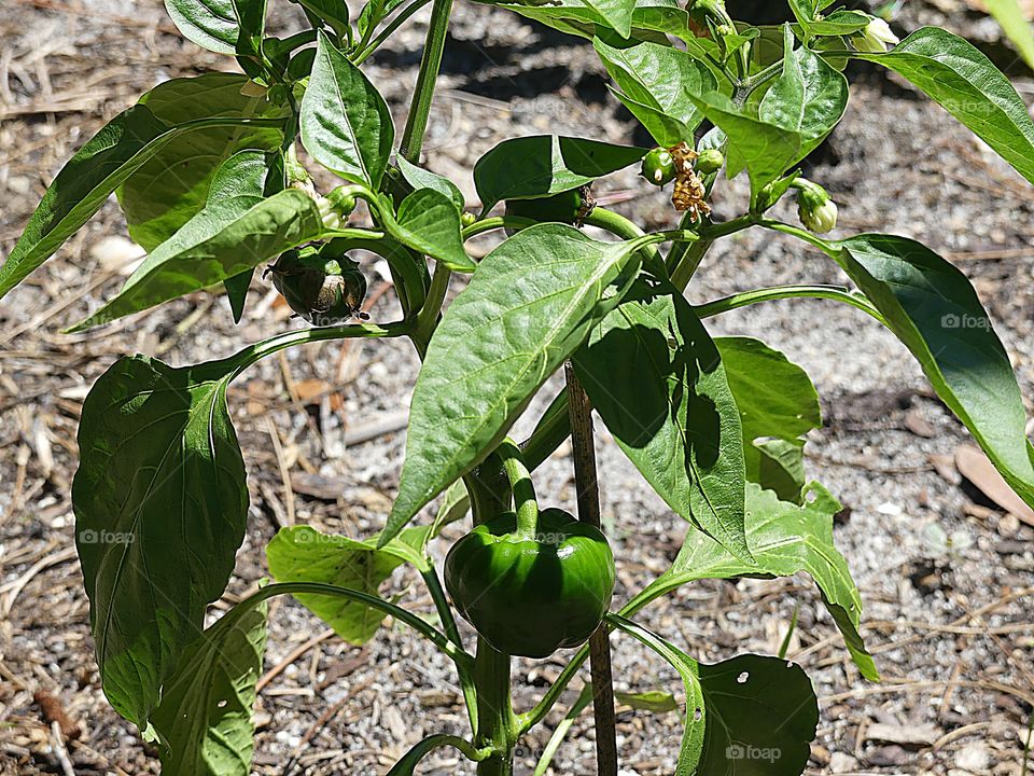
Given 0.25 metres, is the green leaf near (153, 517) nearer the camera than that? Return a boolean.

False

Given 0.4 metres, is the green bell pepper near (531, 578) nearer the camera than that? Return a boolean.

False

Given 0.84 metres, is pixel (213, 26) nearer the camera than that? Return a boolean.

True

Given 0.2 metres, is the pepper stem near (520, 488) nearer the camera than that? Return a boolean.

False

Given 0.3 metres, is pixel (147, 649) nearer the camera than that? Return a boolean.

False

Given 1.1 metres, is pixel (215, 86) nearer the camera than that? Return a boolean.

True

